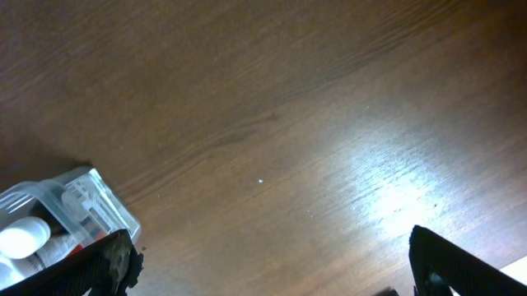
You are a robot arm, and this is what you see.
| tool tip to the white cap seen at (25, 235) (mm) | 235 |
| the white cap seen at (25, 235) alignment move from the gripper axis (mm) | left: 196, then down: 87 |
